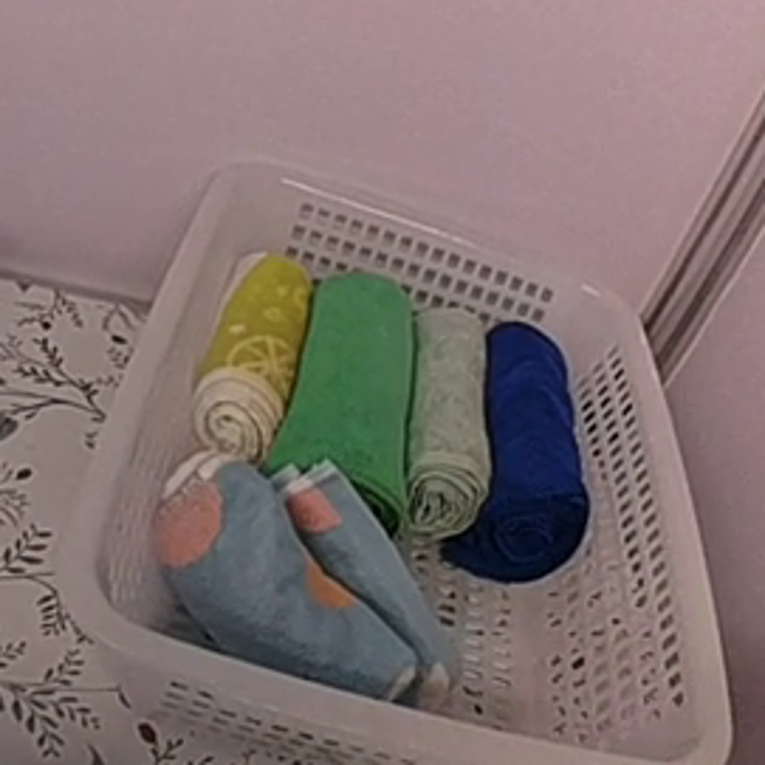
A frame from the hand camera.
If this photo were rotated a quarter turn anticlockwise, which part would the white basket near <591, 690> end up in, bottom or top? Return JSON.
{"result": "top"}
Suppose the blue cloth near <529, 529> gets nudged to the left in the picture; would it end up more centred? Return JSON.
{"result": "yes"}
